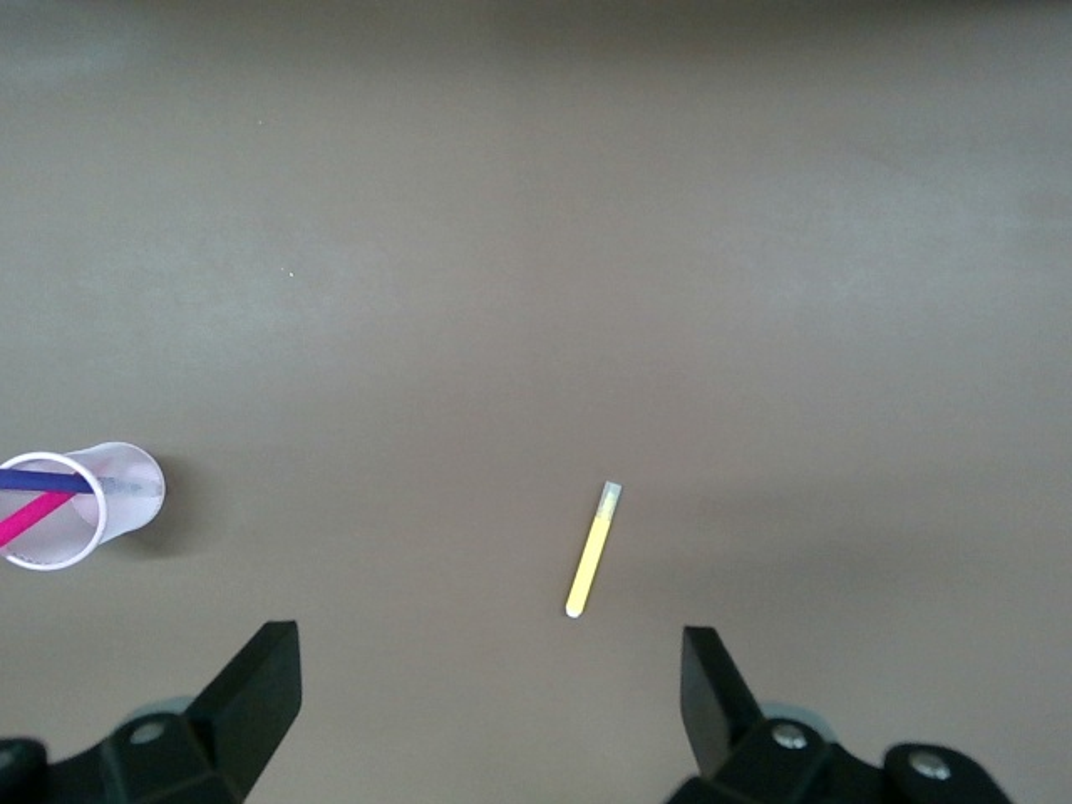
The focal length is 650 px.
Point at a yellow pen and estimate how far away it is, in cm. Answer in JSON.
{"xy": [590, 551], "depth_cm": 61.7}
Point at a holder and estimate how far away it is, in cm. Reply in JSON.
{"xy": [119, 486], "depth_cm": 51.5}
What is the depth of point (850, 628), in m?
0.64
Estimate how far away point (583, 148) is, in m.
0.60
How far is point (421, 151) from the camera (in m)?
0.59
